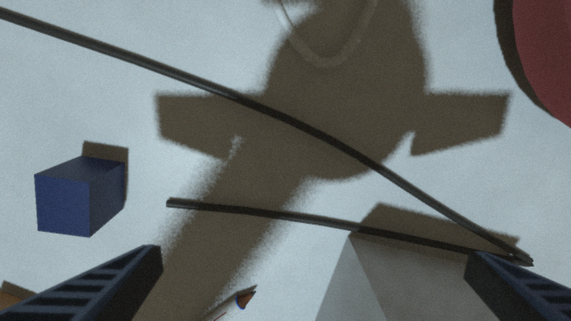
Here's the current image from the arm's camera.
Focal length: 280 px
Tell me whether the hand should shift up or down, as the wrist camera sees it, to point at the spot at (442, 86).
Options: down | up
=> up
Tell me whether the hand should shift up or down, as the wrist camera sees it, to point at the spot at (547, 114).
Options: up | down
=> up
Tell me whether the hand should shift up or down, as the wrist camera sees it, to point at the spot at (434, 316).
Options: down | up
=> down
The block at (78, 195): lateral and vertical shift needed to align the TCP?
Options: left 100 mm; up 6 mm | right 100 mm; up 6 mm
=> left 100 mm; up 6 mm
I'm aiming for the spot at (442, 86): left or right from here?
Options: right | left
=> right
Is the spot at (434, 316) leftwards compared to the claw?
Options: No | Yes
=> No
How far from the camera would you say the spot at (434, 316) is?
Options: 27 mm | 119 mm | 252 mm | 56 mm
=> 119 mm
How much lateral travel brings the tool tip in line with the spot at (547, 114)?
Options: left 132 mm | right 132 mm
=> right 132 mm
